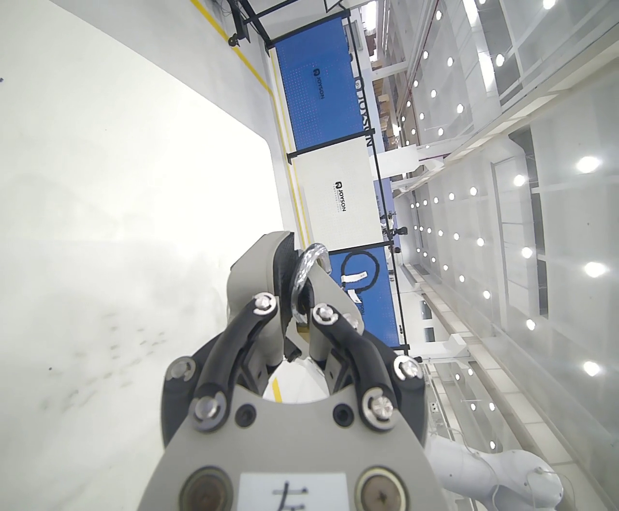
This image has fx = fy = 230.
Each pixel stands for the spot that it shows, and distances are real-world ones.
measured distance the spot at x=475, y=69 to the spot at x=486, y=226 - 2.97 m.
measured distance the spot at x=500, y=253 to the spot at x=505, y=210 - 0.91 m.
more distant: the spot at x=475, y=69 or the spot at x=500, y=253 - The spot at x=500, y=253.
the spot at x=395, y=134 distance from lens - 6.02 m.
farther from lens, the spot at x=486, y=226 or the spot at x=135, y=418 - The spot at x=486, y=226.
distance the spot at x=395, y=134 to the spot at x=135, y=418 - 7.22 m.
